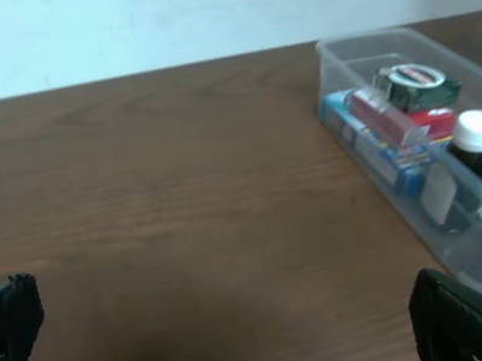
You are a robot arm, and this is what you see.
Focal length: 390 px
Tell me how far the end effector's fingertips are from the white cap at pixel x=479, y=124. (in inches)

11.6

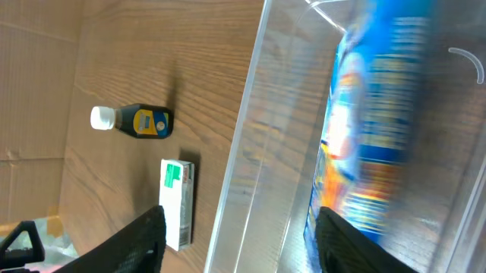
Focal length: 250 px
Tell me how far the end effector's fingertips are from the white cap at pixel x=102, y=113. (in inches)

11.6

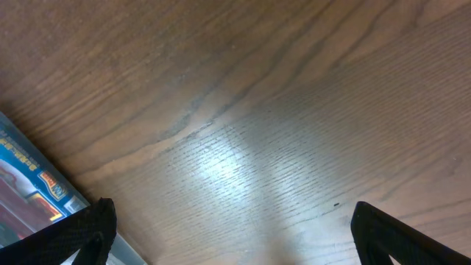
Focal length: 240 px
Tell me how far the end effector's fingertips are from the colourful printed package at pixel x=40, y=198. (in inches)

9.9

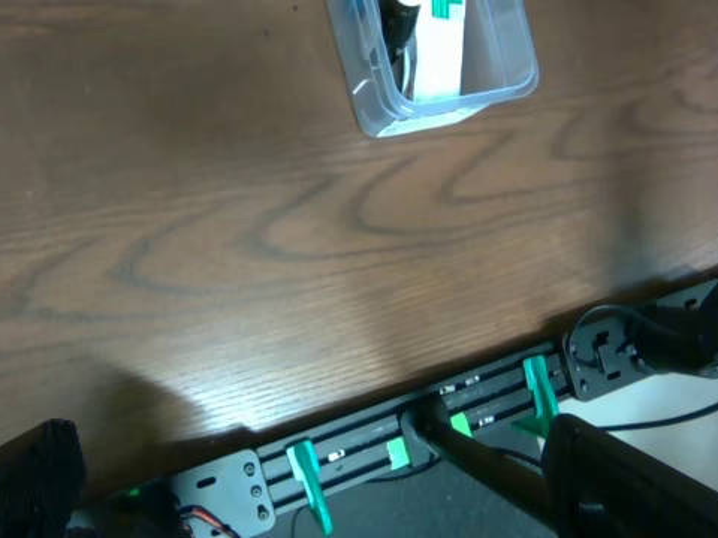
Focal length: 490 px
Tell me how far the end effector's fingertips are from the container at pixel x=501, y=73. (in inches)

16.5

